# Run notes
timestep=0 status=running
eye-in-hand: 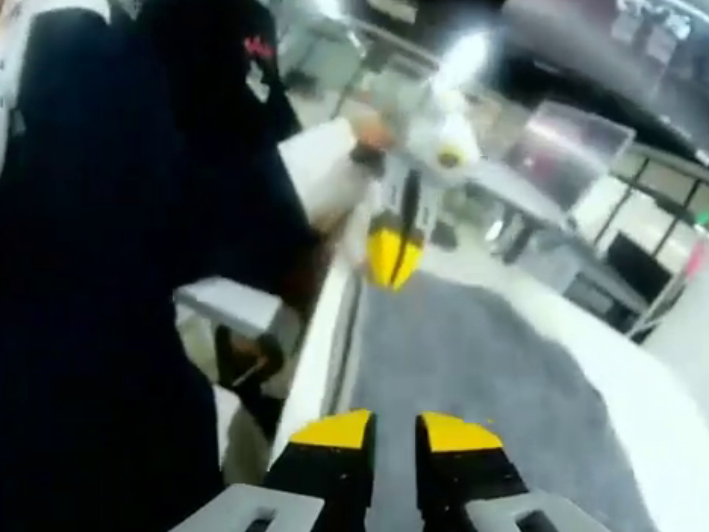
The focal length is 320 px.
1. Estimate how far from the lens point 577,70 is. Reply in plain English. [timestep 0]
That's 0.46m.
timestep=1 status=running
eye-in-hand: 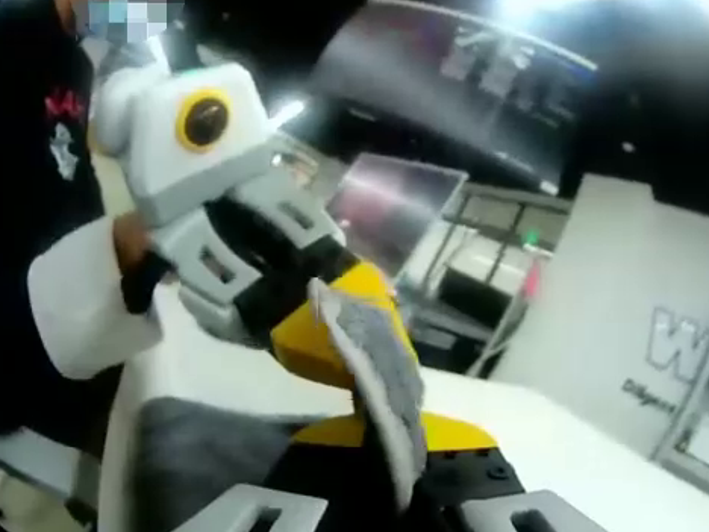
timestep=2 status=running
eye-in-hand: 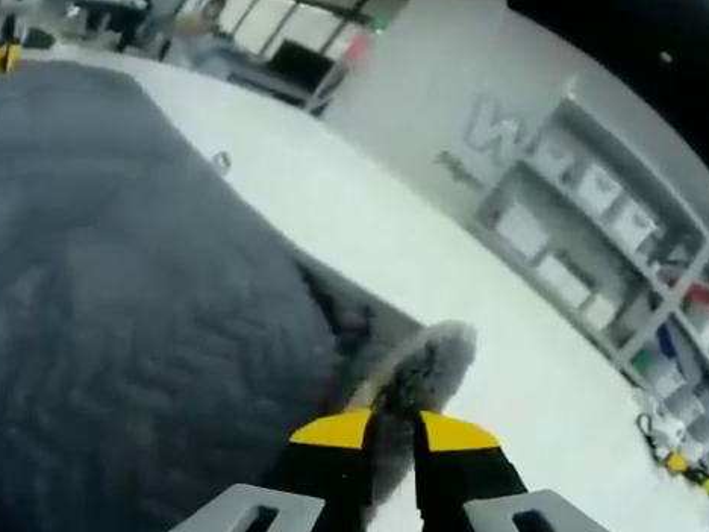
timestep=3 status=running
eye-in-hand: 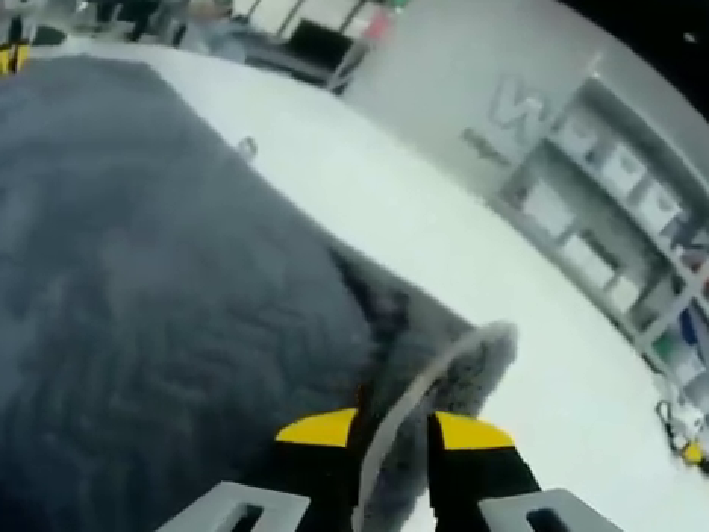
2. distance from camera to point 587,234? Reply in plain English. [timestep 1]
The camera is 2.37m from point 587,234.
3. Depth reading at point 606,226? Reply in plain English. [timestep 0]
Its depth is about 3.39m.
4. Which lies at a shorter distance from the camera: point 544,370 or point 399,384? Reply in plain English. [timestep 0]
I'd say point 399,384.
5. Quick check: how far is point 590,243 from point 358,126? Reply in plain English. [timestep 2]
Around 2.28m, point to point.
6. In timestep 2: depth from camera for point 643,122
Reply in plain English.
Looks like 1.69m.
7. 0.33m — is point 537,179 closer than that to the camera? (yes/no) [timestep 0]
No.
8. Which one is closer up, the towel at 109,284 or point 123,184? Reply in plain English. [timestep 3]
The towel at 109,284 is closest.
